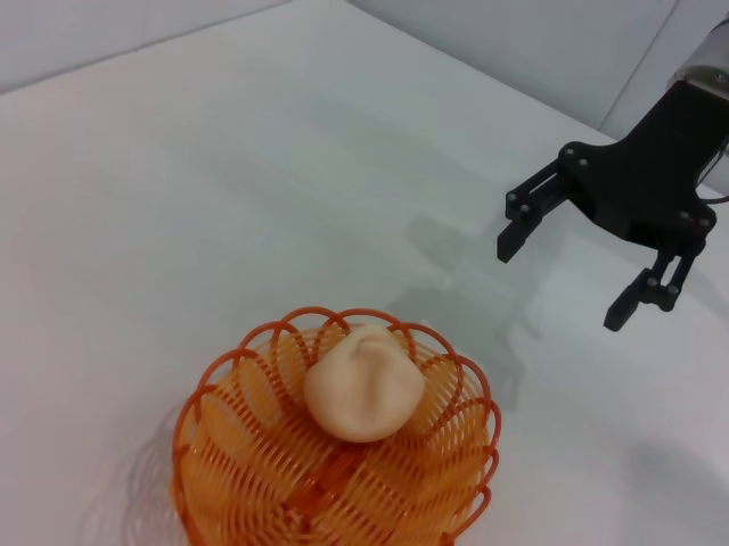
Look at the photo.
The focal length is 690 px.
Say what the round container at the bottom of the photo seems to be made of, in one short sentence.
It seems to be made of woven plastic.
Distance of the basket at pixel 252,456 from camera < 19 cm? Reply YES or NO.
NO
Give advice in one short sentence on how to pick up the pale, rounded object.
Grip it gently around its sides and lift it straight up so it clears the rim.
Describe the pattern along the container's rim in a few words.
Overlapping looped arches
